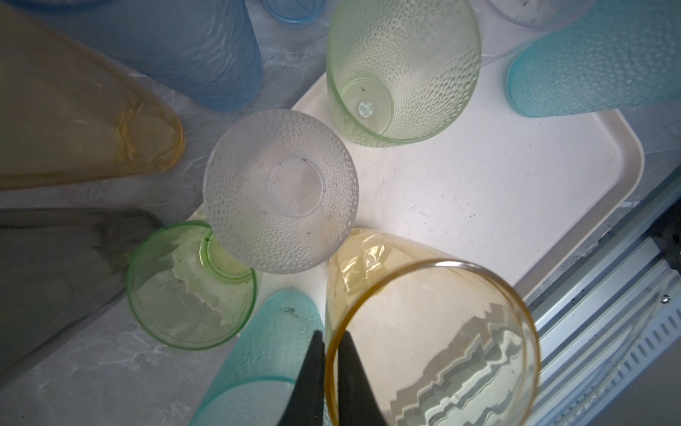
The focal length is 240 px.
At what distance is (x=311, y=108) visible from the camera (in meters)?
0.208

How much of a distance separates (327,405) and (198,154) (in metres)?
0.204

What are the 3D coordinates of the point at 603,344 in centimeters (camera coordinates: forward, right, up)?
(25.9, 29.4, -13.7)

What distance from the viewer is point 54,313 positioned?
112mm

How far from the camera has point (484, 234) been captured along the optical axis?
233 millimetres

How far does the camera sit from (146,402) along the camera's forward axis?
0.231m

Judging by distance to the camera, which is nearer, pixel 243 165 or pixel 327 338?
pixel 327 338

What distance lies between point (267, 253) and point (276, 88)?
148 millimetres

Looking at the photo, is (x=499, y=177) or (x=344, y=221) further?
(x=499, y=177)

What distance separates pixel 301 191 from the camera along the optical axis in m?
0.119

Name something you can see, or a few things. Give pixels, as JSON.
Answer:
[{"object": "teal glass", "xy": [258, 354]}, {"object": "tall yellow glass", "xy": [435, 343]}]

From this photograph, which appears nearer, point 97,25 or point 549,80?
point 97,25

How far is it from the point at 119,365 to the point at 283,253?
235mm

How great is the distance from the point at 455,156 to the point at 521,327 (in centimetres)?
16.4

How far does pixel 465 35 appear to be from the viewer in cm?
11.6

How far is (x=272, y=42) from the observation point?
8.06 inches

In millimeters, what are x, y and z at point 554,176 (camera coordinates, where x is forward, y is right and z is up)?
(231, 216, 29)

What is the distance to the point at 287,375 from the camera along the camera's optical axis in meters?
0.114
